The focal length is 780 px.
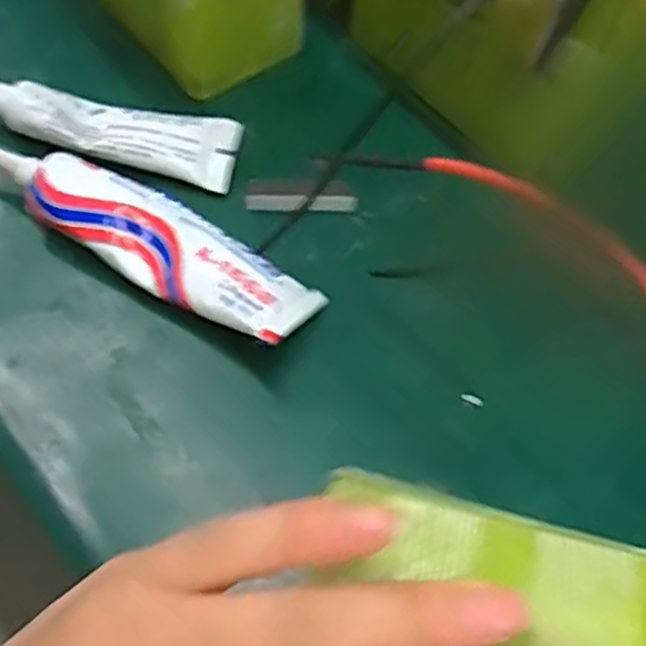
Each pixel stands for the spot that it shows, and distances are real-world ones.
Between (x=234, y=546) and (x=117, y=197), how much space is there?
238 millimetres

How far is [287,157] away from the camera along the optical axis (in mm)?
395

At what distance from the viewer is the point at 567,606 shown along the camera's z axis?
0.16 metres

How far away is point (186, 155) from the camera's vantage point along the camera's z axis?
385 millimetres

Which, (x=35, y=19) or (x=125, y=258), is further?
(x=35, y=19)

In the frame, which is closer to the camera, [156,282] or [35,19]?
[156,282]

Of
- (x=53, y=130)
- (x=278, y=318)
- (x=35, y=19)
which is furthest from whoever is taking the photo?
(x=35, y=19)

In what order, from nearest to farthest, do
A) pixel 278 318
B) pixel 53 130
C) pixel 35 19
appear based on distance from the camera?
pixel 278 318 → pixel 53 130 → pixel 35 19

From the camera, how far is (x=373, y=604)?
144 mm

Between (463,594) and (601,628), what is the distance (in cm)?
3.1

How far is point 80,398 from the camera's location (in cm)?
32.3

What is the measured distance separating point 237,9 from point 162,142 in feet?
0.26

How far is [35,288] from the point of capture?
0.35 m

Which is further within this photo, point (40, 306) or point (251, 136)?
point (251, 136)

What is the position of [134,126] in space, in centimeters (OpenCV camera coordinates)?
(-9.3, -9.6, 38.5)

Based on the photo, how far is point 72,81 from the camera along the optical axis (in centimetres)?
44.8

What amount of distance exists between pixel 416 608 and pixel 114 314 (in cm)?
24.1

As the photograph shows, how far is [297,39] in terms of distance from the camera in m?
0.44

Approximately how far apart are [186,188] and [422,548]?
0.27 metres

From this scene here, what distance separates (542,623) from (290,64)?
35.4 centimetres

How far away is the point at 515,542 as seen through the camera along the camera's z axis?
163 millimetres

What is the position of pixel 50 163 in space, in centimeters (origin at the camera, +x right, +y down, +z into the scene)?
(-12.3, -7.2, 35.2)

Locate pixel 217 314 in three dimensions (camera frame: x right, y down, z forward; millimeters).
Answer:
(-44, -4, 325)
